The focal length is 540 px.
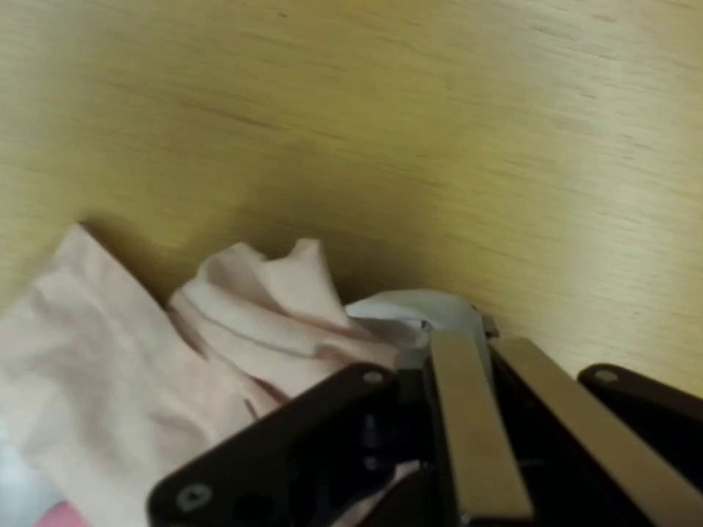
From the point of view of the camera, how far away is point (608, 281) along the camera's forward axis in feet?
0.773

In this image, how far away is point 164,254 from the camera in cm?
25.2

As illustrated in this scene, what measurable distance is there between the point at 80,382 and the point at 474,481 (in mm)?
214

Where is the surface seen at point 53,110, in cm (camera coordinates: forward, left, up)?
(24.2, 13.4, 6.9)

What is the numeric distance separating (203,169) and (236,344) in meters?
0.081

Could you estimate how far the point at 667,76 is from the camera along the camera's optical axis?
0.217 metres

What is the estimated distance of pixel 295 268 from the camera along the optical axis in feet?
0.695

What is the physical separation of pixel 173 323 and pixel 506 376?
0.531 feet

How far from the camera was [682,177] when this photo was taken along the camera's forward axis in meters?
0.224

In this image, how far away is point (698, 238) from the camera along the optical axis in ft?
0.748

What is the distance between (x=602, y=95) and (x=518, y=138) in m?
0.037

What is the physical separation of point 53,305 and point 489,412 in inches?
8.56

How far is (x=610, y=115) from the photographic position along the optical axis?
0.222m

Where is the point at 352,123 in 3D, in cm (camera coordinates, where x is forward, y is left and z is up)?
(23.2, 0.0, 6.0)

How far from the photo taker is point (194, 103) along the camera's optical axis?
0.236m

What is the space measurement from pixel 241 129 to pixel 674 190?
0.186 metres

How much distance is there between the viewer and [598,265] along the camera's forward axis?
235mm

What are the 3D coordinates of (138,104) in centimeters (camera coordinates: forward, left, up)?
(23.8, 9.4, 7.0)
